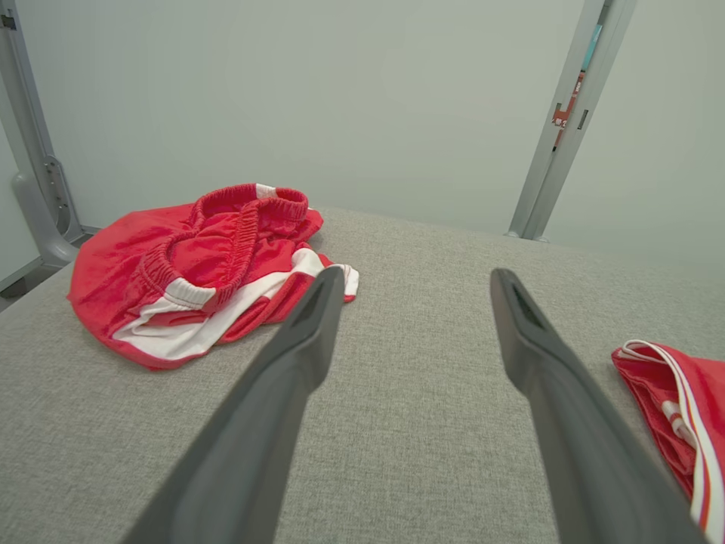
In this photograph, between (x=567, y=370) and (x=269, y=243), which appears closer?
(x=567, y=370)

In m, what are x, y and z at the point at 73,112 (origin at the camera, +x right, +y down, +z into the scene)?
(-0.561, -0.310, 0.749)

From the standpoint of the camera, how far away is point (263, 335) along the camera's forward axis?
0.265 metres

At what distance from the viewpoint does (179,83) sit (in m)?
0.687

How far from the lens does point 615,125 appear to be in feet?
1.967

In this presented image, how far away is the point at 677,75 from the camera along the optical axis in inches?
21.19

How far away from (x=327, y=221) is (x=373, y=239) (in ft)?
0.208

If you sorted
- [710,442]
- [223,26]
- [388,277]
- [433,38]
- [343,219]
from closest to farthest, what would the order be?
1. [710,442]
2. [388,277]
3. [343,219]
4. [433,38]
5. [223,26]

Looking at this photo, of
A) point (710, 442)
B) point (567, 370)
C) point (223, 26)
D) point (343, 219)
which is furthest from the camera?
point (223, 26)

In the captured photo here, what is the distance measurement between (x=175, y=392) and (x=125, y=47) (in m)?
0.711

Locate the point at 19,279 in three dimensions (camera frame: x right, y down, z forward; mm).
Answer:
(-644, 13, 740)

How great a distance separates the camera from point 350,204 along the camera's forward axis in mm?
762

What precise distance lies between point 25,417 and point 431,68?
65.0 cm

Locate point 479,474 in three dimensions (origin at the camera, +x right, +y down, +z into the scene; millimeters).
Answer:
(63, 109, 195)

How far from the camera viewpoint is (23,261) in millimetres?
728

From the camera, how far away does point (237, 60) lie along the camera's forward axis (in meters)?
0.651

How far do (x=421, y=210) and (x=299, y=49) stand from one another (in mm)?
361

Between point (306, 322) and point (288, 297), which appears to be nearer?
point (306, 322)

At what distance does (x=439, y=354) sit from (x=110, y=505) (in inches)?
7.60

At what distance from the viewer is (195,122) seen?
0.721m

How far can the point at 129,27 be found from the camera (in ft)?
2.123

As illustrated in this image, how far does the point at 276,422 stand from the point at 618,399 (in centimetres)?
25.9

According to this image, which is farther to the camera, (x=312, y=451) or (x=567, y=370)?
(x=312, y=451)
